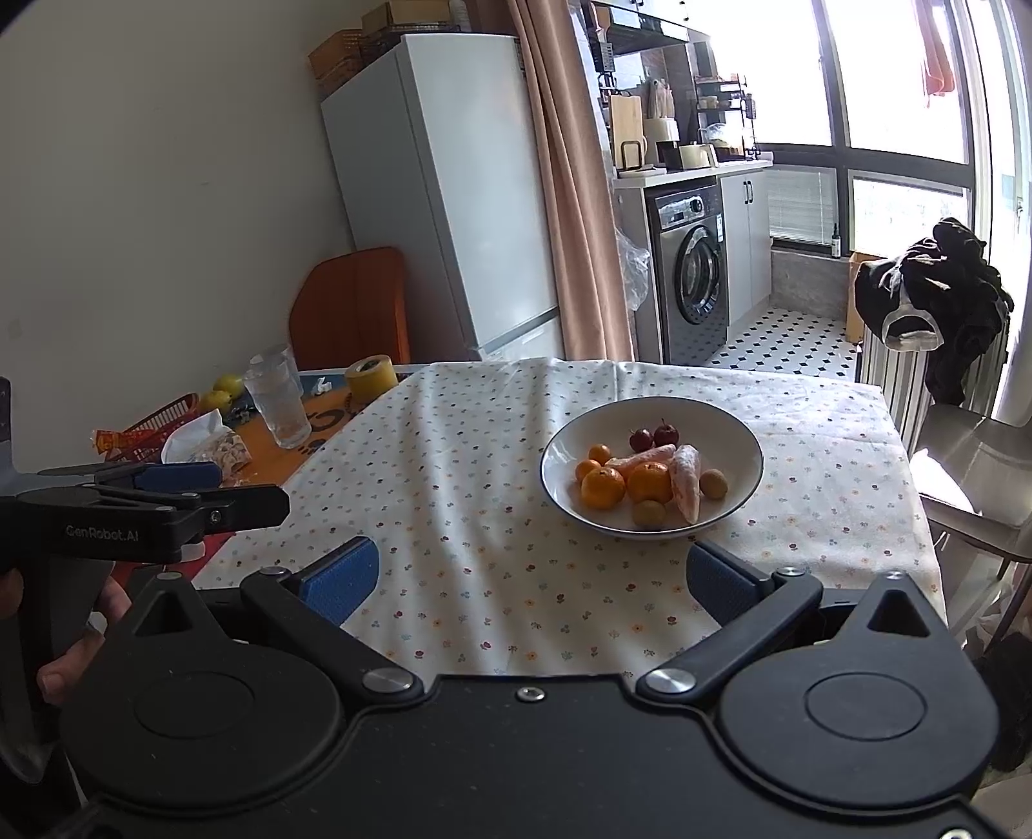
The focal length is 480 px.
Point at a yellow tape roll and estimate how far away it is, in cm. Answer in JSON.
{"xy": [371, 384], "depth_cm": 72.7}
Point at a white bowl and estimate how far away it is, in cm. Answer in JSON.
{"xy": [742, 446], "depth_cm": 42.5}
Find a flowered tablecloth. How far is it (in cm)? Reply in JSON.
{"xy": [452, 485], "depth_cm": 50.8}
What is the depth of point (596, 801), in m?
0.037
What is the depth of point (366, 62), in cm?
100.9
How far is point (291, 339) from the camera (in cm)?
139.2
